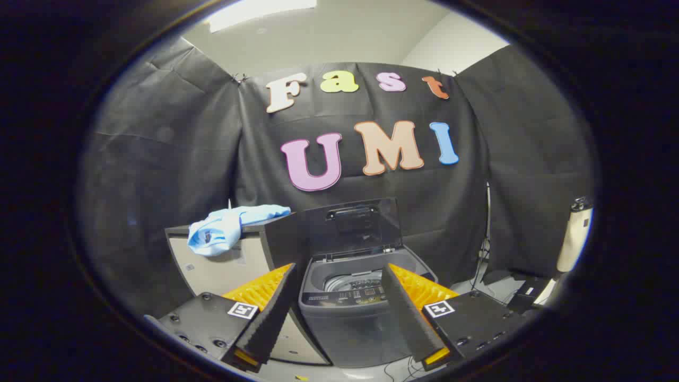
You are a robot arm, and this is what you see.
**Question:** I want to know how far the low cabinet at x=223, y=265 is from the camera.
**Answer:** 30.5 centimeters.

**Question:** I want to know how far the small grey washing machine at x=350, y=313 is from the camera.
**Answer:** 31.6 centimeters.

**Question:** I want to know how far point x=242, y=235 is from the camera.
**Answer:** 31.0 centimeters.

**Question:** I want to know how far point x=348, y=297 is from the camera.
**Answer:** 36.1 centimeters.

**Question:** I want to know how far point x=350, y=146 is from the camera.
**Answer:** 80.5 centimeters.

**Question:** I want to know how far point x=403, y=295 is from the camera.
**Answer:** 8.6 centimeters.

